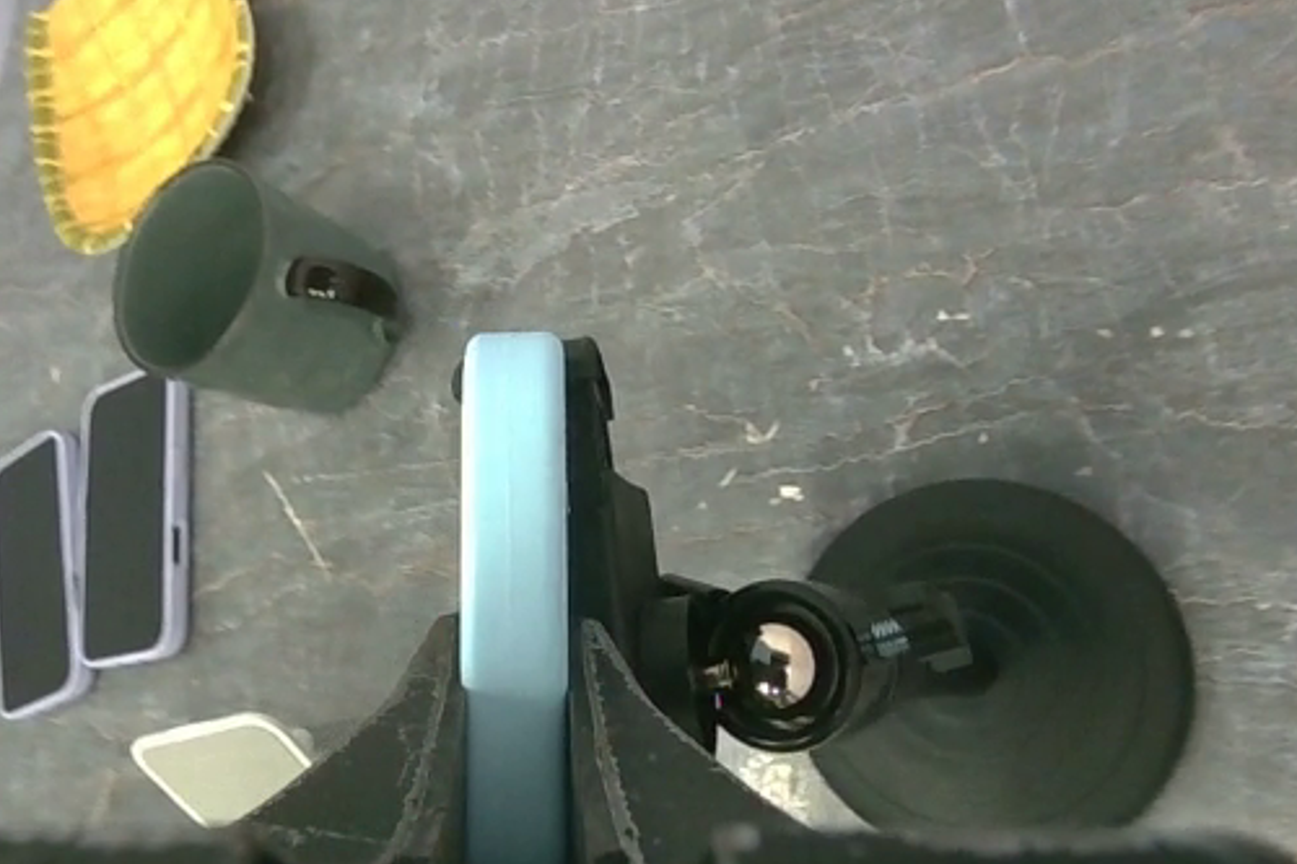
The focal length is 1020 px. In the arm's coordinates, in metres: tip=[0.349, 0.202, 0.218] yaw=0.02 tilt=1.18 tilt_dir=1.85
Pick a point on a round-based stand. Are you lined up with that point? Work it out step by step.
Round-based stand: pixel (1064, 725)
Going straight down, the gripper lands at: (879, 692)
Offset right in the picture ≈ 0.053 m
Offset up in the picture ≈ -0.011 m
Picture right, in the arm's axes = (cos(yaw), sin(yaw)) = (cos(0.02), sin(0.02)) = (1.000, 0.020)
Picture up, in the arm's axes = (-sin(yaw), cos(yaw)) = (-0.020, 1.000)
Move = offset right * picture right + offset up * picture up = 0.053 * (1.000, 0.020) + (-0.011) * (-0.020, 1.000) = (0.053, -0.010) m
New position = tip + move = (0.349, 0.202) + (0.053, -0.010) = (0.402, 0.192) m
Distance to move = sqrt(0.053^2 + (-0.010)^2) = 0.054 m
Lined up (within 0.02 m)? 0.054 >= 0.02, so no
